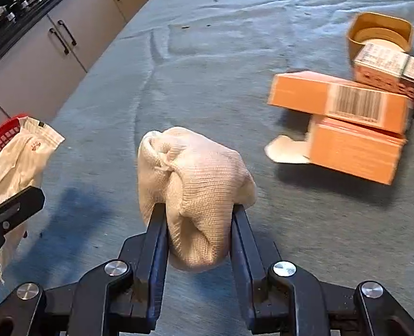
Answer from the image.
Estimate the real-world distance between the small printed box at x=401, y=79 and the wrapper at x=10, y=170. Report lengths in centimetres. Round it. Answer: 30cm
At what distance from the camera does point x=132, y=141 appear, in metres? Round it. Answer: 0.28m
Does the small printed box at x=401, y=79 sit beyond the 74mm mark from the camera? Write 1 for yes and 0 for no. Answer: 1
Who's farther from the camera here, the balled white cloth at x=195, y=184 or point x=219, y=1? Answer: point x=219, y=1
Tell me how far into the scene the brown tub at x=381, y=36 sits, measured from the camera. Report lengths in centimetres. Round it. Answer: 23cm
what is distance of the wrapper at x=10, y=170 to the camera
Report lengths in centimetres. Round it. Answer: 19cm
